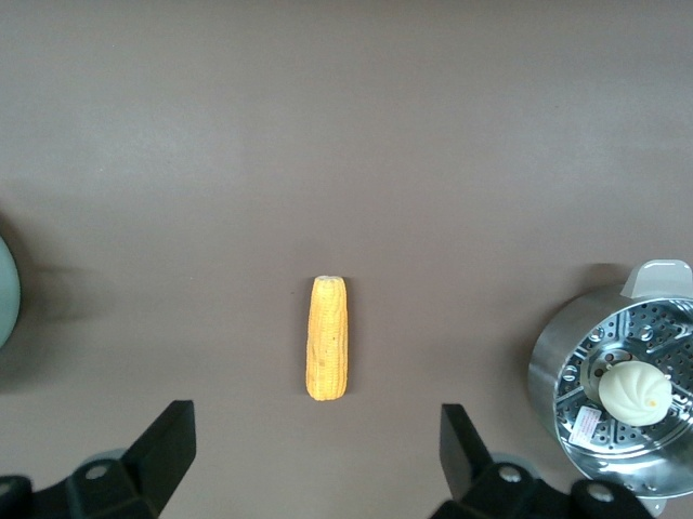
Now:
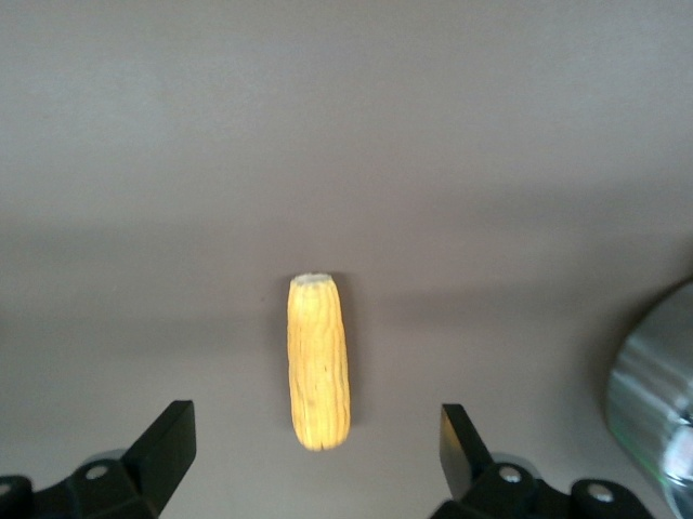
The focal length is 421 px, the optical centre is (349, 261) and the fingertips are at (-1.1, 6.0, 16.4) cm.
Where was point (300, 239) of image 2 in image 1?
[323, 252]
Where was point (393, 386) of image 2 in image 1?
[378, 362]
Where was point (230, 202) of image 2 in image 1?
[278, 226]
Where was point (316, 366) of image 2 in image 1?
[328, 335]
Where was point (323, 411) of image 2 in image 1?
[329, 369]
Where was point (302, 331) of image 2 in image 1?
[320, 310]
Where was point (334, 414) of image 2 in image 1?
[336, 372]
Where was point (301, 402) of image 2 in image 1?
[314, 363]
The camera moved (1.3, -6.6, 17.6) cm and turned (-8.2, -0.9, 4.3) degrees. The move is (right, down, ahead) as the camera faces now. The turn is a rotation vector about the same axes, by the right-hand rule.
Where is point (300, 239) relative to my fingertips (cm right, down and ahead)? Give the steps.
Match in image 1: (323, 252)
Lens distortion: small
With the camera's turn undone = (323, 252) rotated by (8.2, 0.9, -4.3) degrees = (326, 193)
Parallax in y = 193 − 239 = -46 px
Pixels from centre = 193 − 261 = -68 px
Depth = (focal length × move down − pixels from centre × move ahead) / parallax = (421 × (-6.6) − (-68) × 17.6) / (-46) = (-2778.6 − (-1196.8)) / (-46) = -1581.8 / (-46) = 34.4 cm
Right of the camera = (x − centre x) × depth / focal length = (300 − 349) × 34.4 / 421 = -4.0 cm
Down from the camera = (y − centre y) × depth / focal length = (239 − 261) × 34.4 / 421 = -1.8 cm
Offset = (right, down, depth) − fingertips = (-4.0, -1.8, 34.4) − (-1.1, 6.0, 16.4) = (-2.9, -7.8, 18.0) cm
Between the fingers? no
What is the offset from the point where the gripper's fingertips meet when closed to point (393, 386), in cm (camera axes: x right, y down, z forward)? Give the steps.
Match in image 1: (378, 362)
Lens distortion: small
With the camera's turn undone = (378, 362) rotated by (8.2, 0.9, -4.3) degrees = (389, 298)
Parallax in y = 298 − 386 = -88 px
Pixels from centre = 298 − 261 = 37 px
Depth = (focal length × move down − pixels from centre × move ahead) / parallax = (421 × (-6.6) − 37 × 17.6) / (-88) = (-2778.6 − 651.2) / (-88) = -3429.8 / (-88) = 39.0 cm
Right of the camera = (x − centre x) × depth / focal length = (393 − 349) × 39.0 / 421 = 4.1 cm
Down from the camera = (y − centre y) × depth / focal length = (386 − 261) × 39.0 / 421 = 11.6 cm
Offset = (right, down, depth) − fingertips = (4.1, 11.6, 39.0) − (-1.1, 6.0, 16.4) = (5.2, 5.6, 22.6) cm
Between the fingers? no
